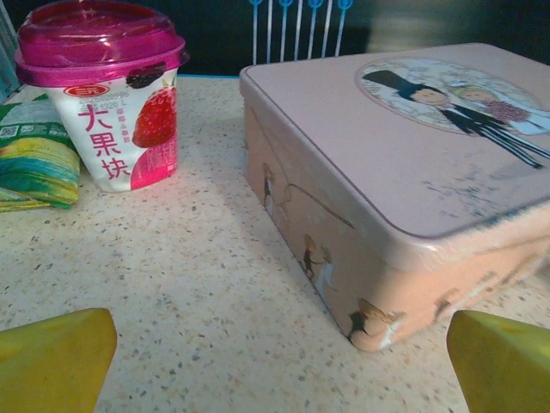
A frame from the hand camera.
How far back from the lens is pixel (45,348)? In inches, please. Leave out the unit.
2.7
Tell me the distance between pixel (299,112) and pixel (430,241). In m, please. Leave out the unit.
0.101
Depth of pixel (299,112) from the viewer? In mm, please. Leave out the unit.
183
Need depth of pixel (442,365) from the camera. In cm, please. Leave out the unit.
17.0
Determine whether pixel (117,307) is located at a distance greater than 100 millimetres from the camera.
yes
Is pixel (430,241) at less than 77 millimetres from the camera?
no
